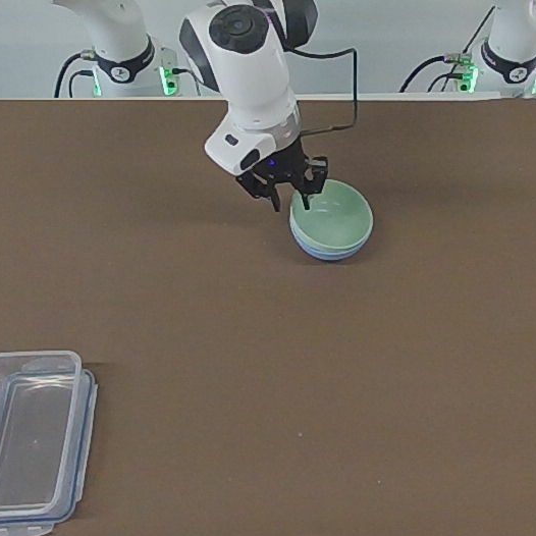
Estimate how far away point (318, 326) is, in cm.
96.2
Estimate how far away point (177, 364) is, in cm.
92.3
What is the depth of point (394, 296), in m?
0.995
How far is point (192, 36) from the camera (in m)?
0.766
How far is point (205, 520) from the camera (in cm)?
80.1
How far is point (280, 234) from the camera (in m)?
1.060
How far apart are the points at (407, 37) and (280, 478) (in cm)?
144.2
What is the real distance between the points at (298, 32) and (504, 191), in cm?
51.8
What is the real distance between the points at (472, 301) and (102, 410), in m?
0.576
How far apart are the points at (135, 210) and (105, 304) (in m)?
0.183
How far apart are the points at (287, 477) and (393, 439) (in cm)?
15.3
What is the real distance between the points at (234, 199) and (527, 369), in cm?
55.4
